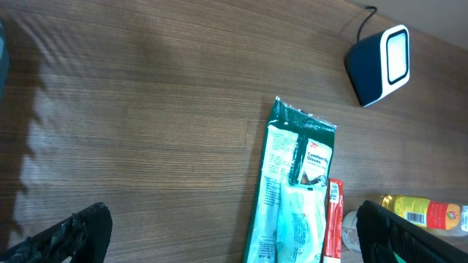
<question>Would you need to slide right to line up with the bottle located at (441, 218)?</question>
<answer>Yes.</answer>
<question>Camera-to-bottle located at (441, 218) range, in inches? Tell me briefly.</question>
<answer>I'd estimate 14.2 in.</answer>
